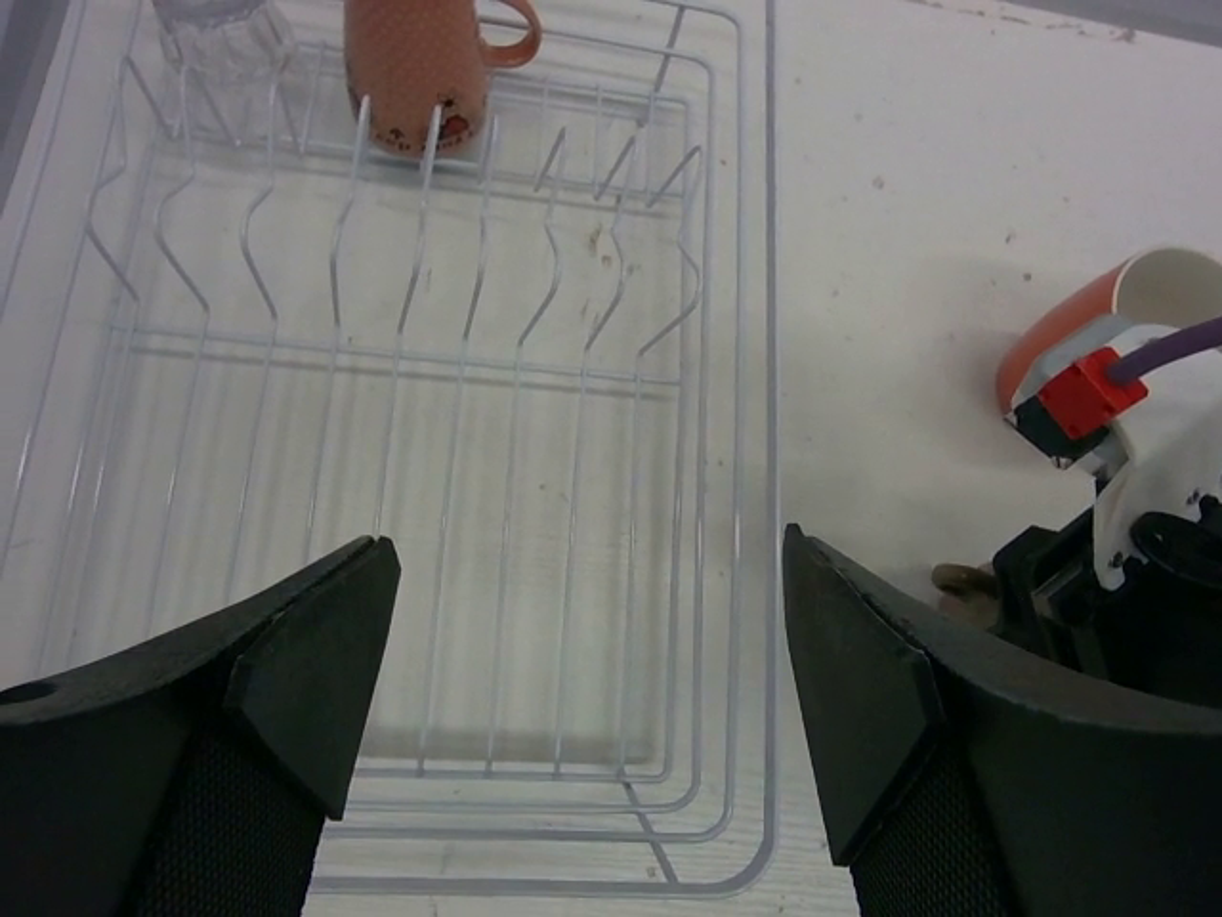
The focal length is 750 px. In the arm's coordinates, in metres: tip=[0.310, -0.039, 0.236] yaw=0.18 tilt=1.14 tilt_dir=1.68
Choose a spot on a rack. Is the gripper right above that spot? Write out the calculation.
Rack: at (319, 342)
Where the gripper would land: (533, 645)
Gap right in the image ≈ -0.114 m
Gap up in the image ≈ 0.149 m
Image right, in the arm's axes = (cos(yaw), sin(yaw)) = (cos(0.18), sin(0.18)) = (0.984, 0.179)
Image up, in the arm's axes = (-sin(yaw), cos(yaw)) = (-0.179, 0.984)
Move = gap right · image right + gap up · image up = -0.114 · (0.984, 0.179) + 0.149 · (-0.179, 0.984) = (-0.139, 0.126) m
Target = tip + move = (0.310, -0.039) + (-0.139, 0.126) = (0.171, 0.087) m
Length of the move = √((-0.139)² + 0.126²) = 0.188 m
Lined up (within 0.02 m)? 0.188 ≥ 0.02, so no
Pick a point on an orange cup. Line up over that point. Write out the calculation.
Orange cup: at (1165, 285)
Where the gripper would land: (533, 645)
Gap right in the image ≈ 0.298 m
Gap up in the image ≈ 0.167 m
Image right, in the arm's axes = (cos(yaw), sin(yaw)) = (cos(0.18), sin(0.18)) = (0.984, 0.179)
Image up, in the arm's axes = (-sin(yaw), cos(yaw)) = (-0.179, 0.984)
Move = gap right · image right + gap up · image up = 0.298 · (0.984, 0.179) + 0.167 · (-0.179, 0.984) = (0.263, 0.218) m
Target = tip + move = (0.310, -0.039) + (0.263, 0.218) = (0.573, 0.179) m
Length of the move = √(0.263² + 0.218²) = 0.342 m
Already lined up (within 0.02 m)? 0.342 ≥ 0.02, so no
